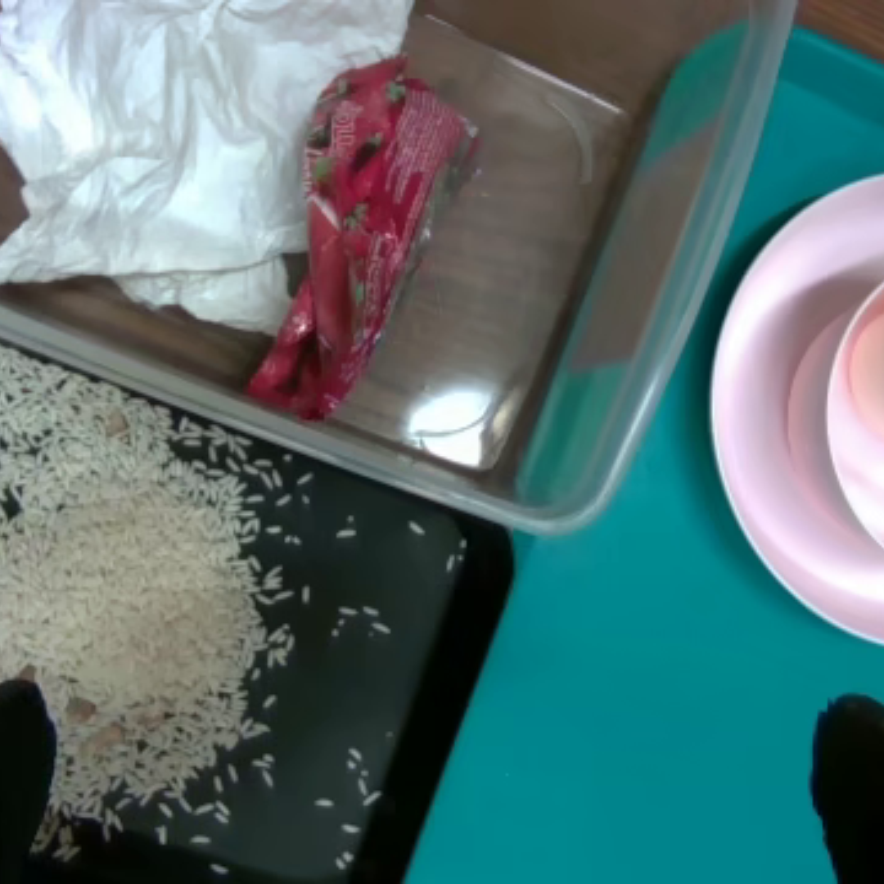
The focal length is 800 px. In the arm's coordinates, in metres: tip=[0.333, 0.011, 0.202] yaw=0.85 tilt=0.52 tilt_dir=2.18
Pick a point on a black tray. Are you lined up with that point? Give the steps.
Black tray: pixel (372, 691)
Going straight down, the gripper lands at: (358, 557)
Error right in the image ≈ 0.006 m
Error up in the image ≈ -0.051 m
Image right, in the arm's axes = (cos(yaw), sin(yaw)) = (cos(0.85), sin(0.85)) = (0.660, 0.751)
Image up, in the arm's axes = (-sin(yaw), cos(yaw)) = (-0.751, 0.660)
Move = error right × image right + error up × image up = 0.006 × (0.660, 0.751) + (-0.051) × (-0.751, 0.660) = (0.042, -0.029) m
Goal = tip + move = (0.333, 0.011) + (0.042, -0.029) = (0.375, -0.018) m
Distance to move = √(0.042² + (-0.029)²) = 0.051 m
Lined up (within 0.02 m)? 0.051 ≥ 0.02, so no
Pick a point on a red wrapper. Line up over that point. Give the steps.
Red wrapper: pixel (389, 146)
Going straight down, the gripper lands at: (358, 557)
Error right in the image ≈ 0.006 m
Error up in the image ≈ 0.138 m
Image right, in the arm's axes = (cos(yaw), sin(yaw)) = (cos(0.85), sin(0.85)) = (0.660, 0.751)
Image up, in the arm's axes = (-sin(yaw), cos(yaw)) = (-0.751, 0.660)
Move = error right × image right + error up × image up = 0.006 × (0.660, 0.751) + 0.138 × (-0.751, 0.660) = (-0.100, 0.096) m
Goal = tip + move = (0.333, 0.011) + (-0.100, 0.096) = (0.233, 0.107) m
Distance to move = √((-0.100)² + 0.096²) = 0.139 m
Lined up already (within 0.02 m)? 0.139 ≥ 0.02, so no
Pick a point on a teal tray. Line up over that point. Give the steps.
Teal tray: pixel (666, 674)
Going straight down, the gripper lands at: (358, 557)
Error right in the image ≈ 0.122 m
Error up in the image ≈ -0.046 m
Image right, in the arm's axes = (cos(yaw), sin(yaw)) = (cos(0.85), sin(0.85)) = (0.660, 0.751)
Image up, in the arm's axes = (-sin(yaw), cos(yaw)) = (-0.751, 0.660)
Move = error right × image right + error up × image up = 0.122 × (0.660, 0.751) + (-0.046) × (-0.751, 0.660) = (0.115, 0.061) m
Goal = tip + move = (0.333, 0.011) + (0.115, 0.061) = (0.448, 0.072) m
Distance to move = √(0.115² + 0.061²) = 0.130 m
Lined up already (within 0.02 m)? 0.130 ≥ 0.02, so no
